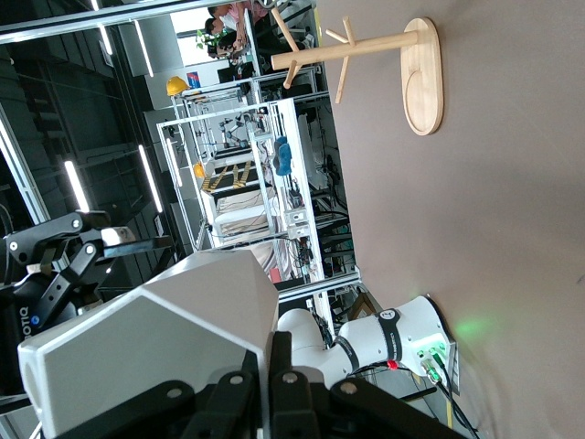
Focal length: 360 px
Measure the straight-line distance from the cup wall at (145,352) to pixel (191,271). Roughly is fine. 4 cm
Estimate the distance between the camera and pixel (202,270). Roughly is fine. 17 cm
What's the camera's distance to the cup wall at (145,352)? Roughly is fine. 17 cm
Which lies at a shorter distance from the camera: pixel (367,32) or pixel (539,390)? pixel (539,390)
